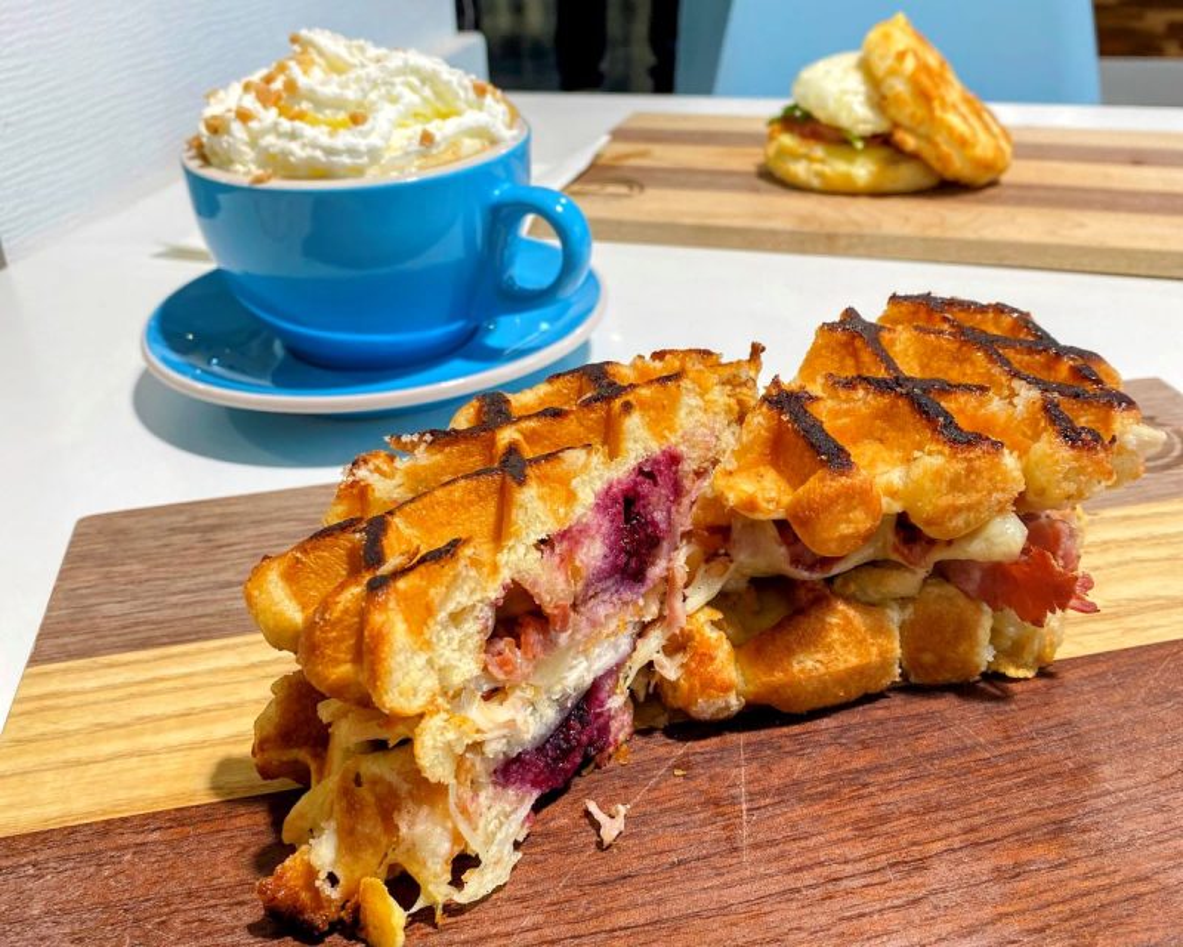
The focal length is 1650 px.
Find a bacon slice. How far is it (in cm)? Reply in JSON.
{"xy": [1031, 573], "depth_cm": 42.2}
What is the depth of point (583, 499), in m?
0.402
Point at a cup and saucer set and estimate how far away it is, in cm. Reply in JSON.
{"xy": [377, 287], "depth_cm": 53.5}
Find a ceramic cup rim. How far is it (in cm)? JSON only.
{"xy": [355, 184], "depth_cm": 51.2}
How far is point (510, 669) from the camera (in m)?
0.388
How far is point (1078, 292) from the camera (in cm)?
64.6
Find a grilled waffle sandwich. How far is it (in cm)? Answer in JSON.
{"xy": [904, 509], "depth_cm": 41.1}
